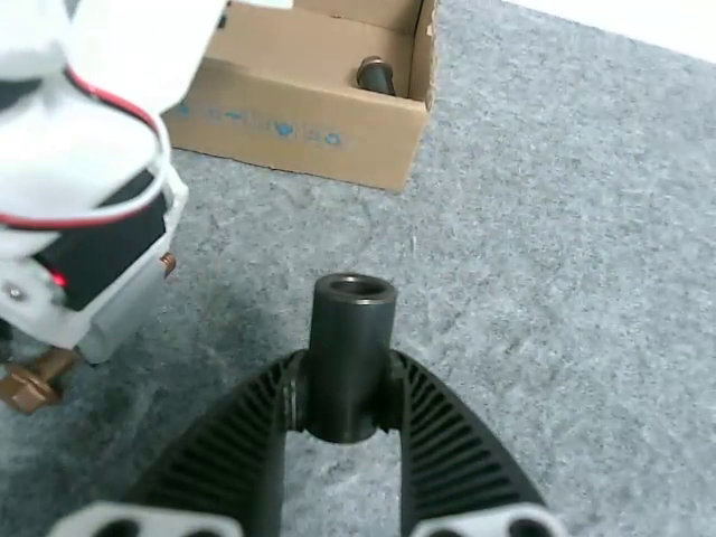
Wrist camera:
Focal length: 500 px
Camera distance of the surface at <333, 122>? approx. 21.9 centimeters
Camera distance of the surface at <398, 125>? approx. 21.7 centimeters
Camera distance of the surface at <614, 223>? approx. 26.4 centimeters
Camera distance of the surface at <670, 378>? approx. 21.5 centimeters
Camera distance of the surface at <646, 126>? approx. 31.8 centimeters
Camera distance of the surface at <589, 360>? approx. 21.3 centimeters
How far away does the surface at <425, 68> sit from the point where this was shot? approx. 24.6 centimeters
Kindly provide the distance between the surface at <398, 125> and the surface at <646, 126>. approx. 19.1 centimeters
